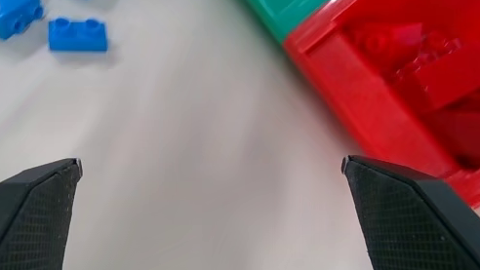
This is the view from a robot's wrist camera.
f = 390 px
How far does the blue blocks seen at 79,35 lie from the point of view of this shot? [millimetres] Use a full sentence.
The z-distance from the camera to the blue blocks seen at 79,35 is 215 mm.

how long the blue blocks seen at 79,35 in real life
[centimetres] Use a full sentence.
From one end to the other, the blue blocks seen at 79,35 is roughly 3.1 cm.

